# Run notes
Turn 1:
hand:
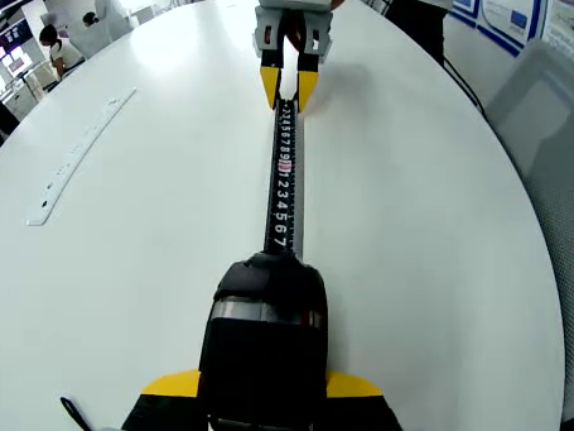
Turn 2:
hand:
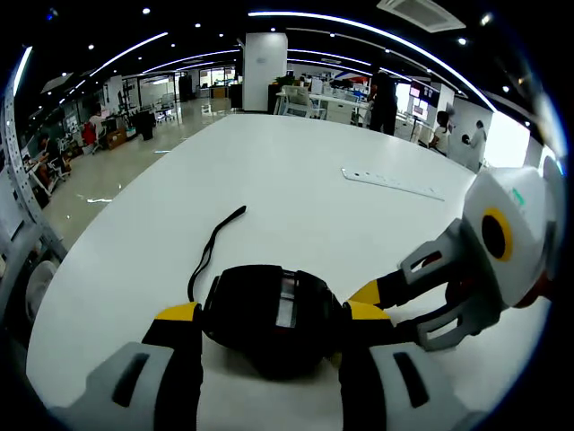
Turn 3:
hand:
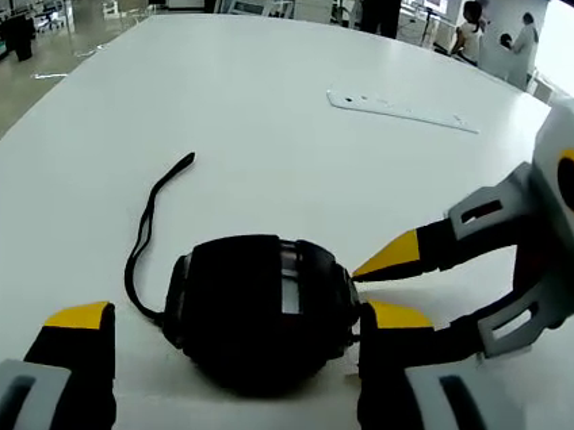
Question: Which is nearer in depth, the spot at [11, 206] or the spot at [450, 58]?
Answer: The spot at [11, 206] is the nearer one.

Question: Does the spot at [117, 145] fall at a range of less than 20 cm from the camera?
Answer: No.

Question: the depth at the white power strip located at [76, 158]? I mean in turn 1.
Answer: 29.1 cm.

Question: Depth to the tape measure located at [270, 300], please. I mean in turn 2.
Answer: Looks like 8.3 cm.

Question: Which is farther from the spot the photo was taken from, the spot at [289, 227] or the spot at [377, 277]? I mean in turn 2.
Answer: The spot at [289, 227], it's more distant.

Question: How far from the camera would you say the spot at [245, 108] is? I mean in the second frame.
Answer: Roughly 464.5 cm.

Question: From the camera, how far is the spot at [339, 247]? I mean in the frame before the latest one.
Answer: Around 22.1 cm.

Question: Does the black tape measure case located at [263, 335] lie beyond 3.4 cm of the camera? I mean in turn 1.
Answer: Yes.

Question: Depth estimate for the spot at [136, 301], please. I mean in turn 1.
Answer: Roughly 16.9 cm.

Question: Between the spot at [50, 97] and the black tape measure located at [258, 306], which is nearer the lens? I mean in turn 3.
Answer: That would be the black tape measure located at [258, 306].

